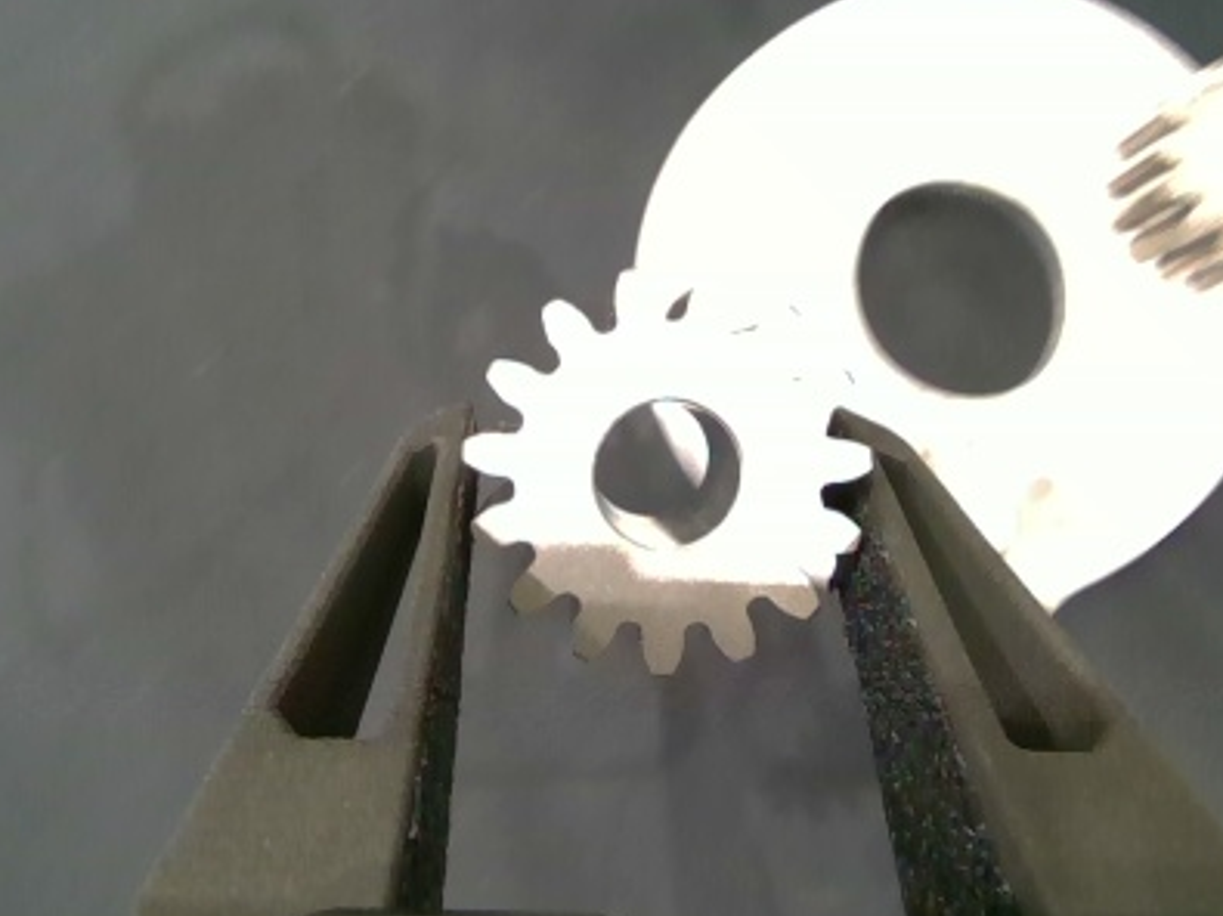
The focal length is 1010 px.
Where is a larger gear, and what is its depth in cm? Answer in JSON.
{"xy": [664, 586], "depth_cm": 10.3}
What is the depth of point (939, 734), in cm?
8.1
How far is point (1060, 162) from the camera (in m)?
0.226
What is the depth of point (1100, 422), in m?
0.222
